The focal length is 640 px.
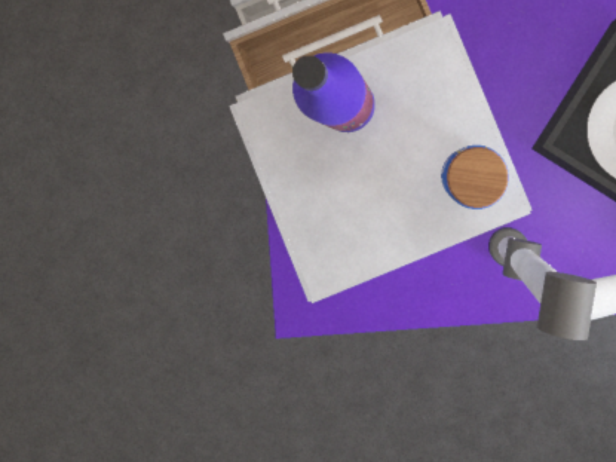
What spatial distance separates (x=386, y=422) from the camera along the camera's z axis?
217.0cm

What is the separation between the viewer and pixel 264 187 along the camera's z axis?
2.917 ft

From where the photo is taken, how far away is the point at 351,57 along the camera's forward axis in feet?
2.793

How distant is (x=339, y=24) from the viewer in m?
1.006

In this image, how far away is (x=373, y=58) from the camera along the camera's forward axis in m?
0.846

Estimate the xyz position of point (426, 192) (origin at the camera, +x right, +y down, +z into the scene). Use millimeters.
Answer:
(161, -51, 852)

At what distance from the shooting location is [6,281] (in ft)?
7.701

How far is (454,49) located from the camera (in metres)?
0.826

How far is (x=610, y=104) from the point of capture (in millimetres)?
1116

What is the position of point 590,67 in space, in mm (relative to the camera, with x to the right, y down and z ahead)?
(518, -298, 1094)

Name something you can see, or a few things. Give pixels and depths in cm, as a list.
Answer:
- bottle (333, 92): 62.7 cm
